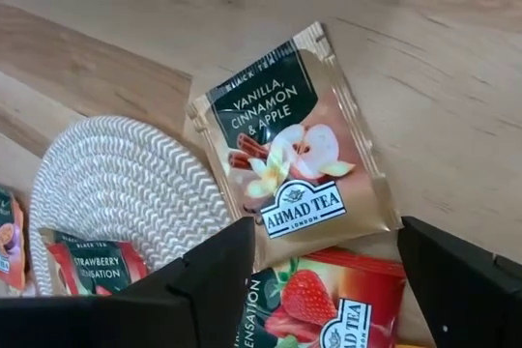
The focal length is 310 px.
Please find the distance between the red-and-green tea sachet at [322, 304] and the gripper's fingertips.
3.4 centimeters.
